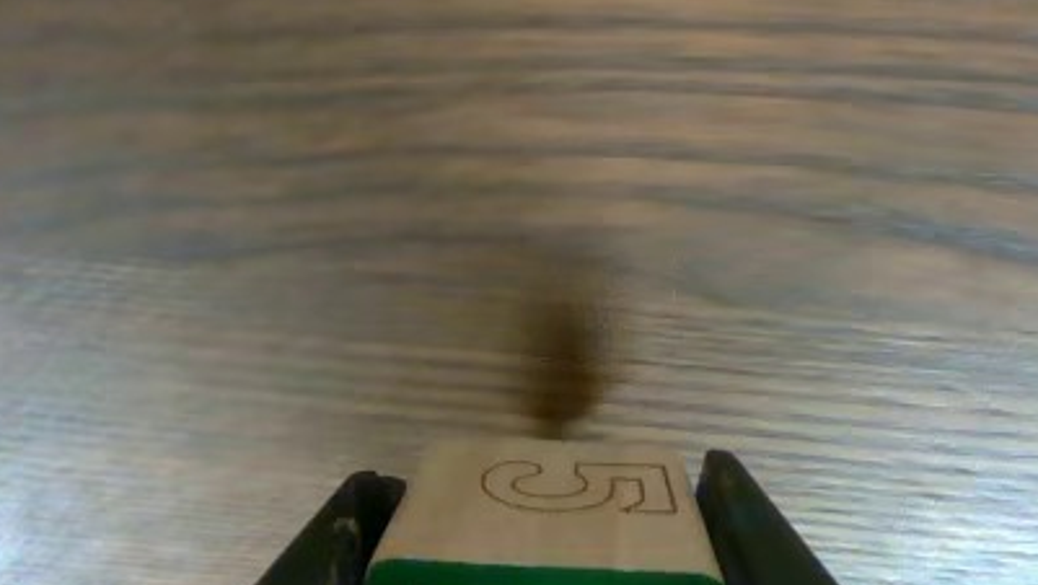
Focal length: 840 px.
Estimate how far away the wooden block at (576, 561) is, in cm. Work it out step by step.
Actual size ≈ 2.9 cm
Endpoints: (374, 561), (713, 561)
Apparent size = 713 - 374 = 339 px
Distance from the camera = focal length × actual size / apparent size = 840 × 2.9 / 339 = 7.2 cm
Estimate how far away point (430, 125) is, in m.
0.114
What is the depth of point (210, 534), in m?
0.121
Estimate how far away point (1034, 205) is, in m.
0.112
